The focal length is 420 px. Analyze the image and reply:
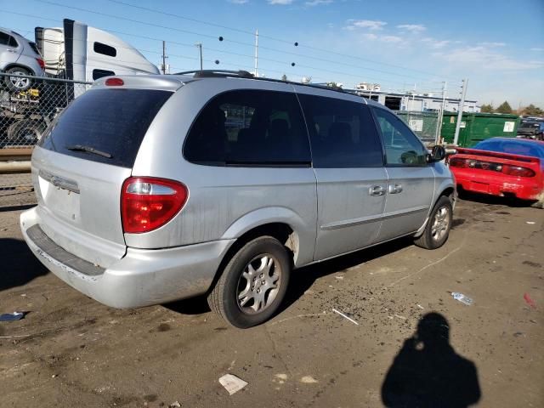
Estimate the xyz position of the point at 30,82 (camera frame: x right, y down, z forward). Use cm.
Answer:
(-622, -314, 1070)

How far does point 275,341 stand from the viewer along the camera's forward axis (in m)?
3.12

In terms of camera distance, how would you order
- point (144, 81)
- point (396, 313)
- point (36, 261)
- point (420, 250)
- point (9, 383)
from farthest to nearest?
point (420, 250) > point (36, 261) > point (396, 313) > point (144, 81) > point (9, 383)

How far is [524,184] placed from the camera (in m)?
7.95

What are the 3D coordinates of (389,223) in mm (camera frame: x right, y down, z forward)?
(1251, 203, 4414)

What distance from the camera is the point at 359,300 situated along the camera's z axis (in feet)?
12.8

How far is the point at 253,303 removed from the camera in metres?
3.30

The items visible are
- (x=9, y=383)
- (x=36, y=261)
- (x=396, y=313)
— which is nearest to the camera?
(x=9, y=383)

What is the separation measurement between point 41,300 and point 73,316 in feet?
1.51

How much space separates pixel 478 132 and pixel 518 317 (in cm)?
1506

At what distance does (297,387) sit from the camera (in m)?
2.62

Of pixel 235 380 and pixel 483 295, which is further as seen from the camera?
pixel 483 295

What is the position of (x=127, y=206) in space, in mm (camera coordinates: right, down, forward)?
(-871, 18, 2498)

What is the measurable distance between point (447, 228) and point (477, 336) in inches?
100

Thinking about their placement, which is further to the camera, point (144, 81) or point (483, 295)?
point (483, 295)

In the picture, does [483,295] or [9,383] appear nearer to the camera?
[9,383]

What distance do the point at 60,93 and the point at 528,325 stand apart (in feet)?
37.3

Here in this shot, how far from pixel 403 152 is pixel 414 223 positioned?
0.90 meters

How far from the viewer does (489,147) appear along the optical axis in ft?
31.3

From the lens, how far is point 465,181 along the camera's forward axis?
28.3 feet

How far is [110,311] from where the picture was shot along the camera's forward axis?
11.2 feet

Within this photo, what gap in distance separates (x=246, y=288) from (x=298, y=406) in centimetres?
98

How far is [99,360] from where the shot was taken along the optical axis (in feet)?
9.07
